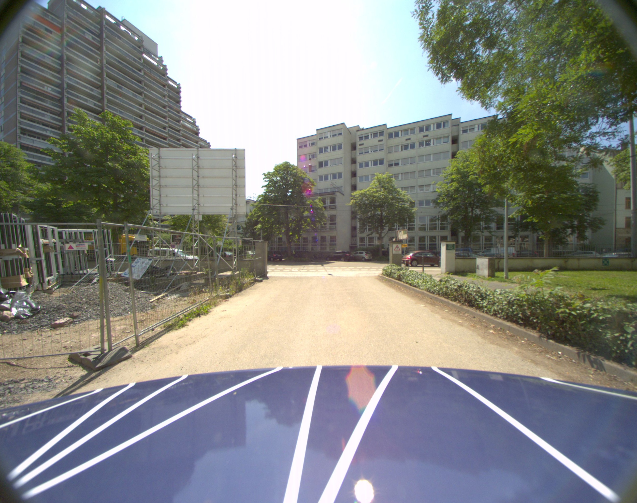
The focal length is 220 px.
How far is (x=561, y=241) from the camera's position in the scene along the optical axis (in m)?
37.9

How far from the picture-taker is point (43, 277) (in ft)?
25.5

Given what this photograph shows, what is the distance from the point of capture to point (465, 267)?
12519 mm

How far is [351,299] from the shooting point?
738 cm

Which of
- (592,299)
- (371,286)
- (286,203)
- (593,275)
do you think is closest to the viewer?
(592,299)

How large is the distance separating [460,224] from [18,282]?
141ft

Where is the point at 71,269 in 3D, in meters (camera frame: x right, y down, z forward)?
(-11.69, 0.72, 10.54)

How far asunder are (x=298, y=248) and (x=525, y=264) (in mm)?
32624

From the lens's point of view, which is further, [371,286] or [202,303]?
[371,286]

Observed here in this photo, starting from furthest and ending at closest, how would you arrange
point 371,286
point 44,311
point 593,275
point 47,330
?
point 593,275, point 371,286, point 44,311, point 47,330

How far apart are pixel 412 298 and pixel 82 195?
20.9 m

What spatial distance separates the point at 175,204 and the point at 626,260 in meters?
25.3

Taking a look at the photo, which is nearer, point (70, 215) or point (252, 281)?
point (252, 281)

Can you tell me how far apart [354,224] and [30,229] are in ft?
140

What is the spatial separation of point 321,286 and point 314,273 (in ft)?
23.1

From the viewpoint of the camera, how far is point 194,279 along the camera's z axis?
10.7m

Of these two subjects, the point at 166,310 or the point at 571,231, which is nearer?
the point at 166,310

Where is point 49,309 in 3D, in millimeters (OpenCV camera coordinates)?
(-6064, 1243, 5018)

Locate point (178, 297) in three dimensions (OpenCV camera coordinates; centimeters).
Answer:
(-525, 163, 832)

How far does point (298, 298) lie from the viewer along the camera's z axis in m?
7.55

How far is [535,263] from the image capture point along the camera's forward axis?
41.4 ft

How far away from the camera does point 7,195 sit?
60.0 feet

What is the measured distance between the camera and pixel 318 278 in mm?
12516
